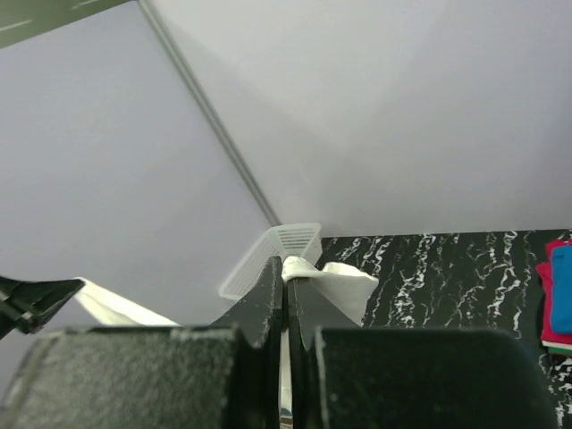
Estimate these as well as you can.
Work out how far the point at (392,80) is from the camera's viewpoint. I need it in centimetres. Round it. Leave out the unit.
81
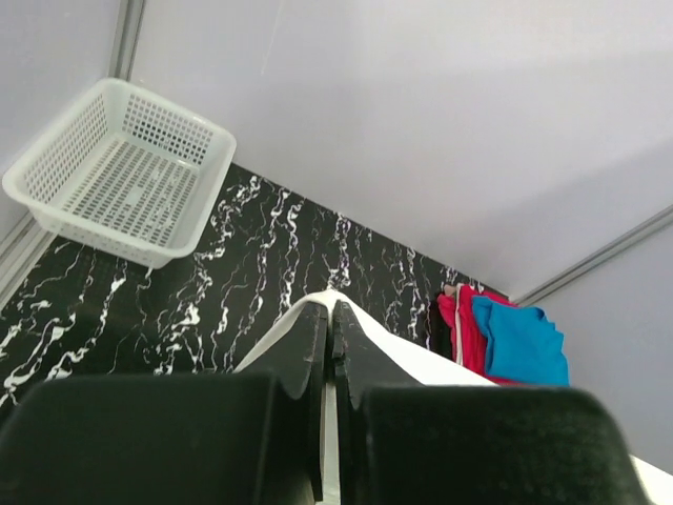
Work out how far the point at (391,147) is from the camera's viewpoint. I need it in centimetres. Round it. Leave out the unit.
89
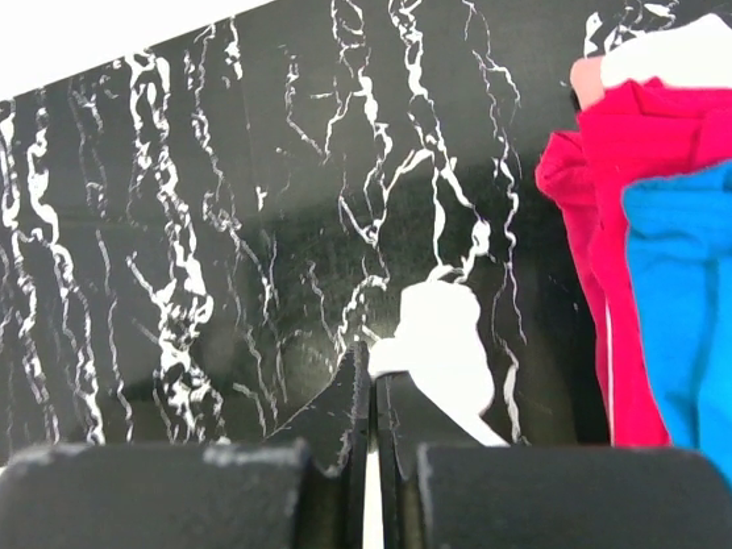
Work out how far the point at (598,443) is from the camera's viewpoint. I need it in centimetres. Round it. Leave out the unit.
30
